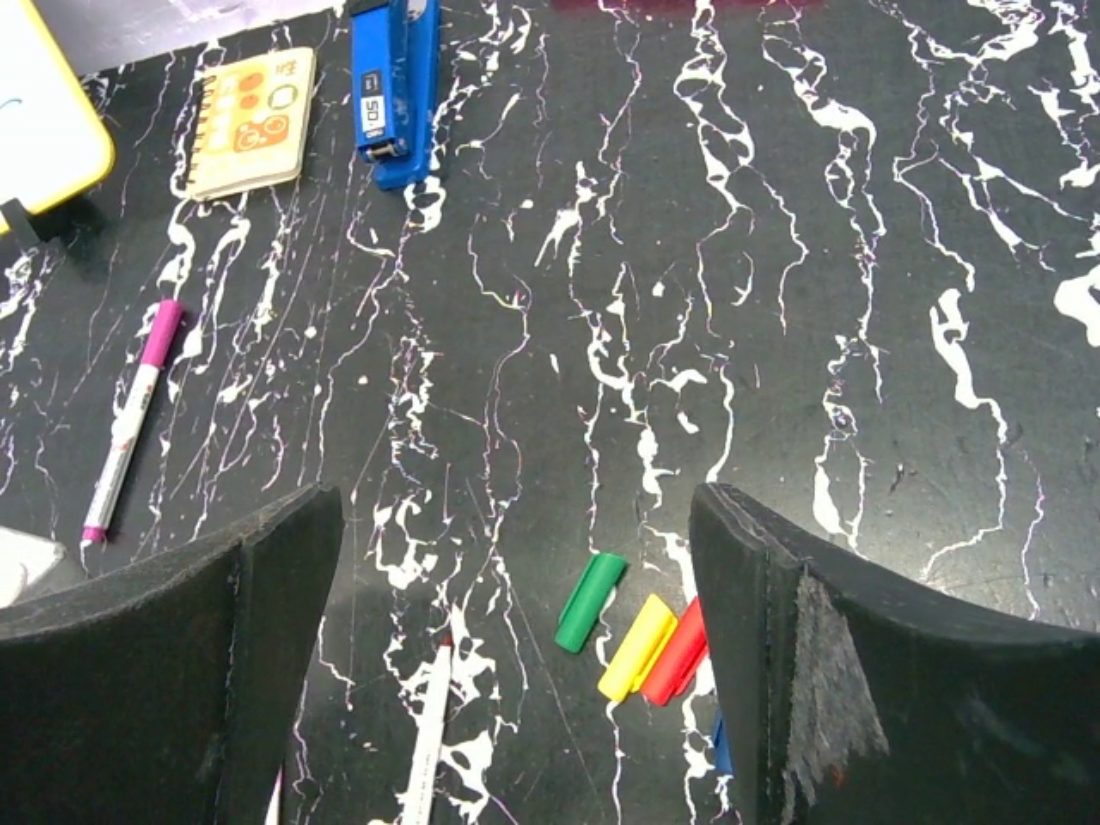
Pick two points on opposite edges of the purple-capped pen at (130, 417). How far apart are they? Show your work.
True size ≈ 14.2 cm
Opposite edges: (89, 541), (171, 299)
Size in the image = √((171 − 89)² + (541 − 299)²) = 256 px
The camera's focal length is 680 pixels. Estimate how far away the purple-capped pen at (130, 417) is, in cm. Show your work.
Distance = focal length × true size / size in the image = 680 × 14.2 / 256 = 37.7 cm
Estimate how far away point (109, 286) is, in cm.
42.8
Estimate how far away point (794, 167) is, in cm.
31.9
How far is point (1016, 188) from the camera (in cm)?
28.5
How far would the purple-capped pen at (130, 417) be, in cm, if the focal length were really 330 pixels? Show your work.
Distance = focal length × true size / size in the image = 330 × 14.2 / 256 = 18.3 cm
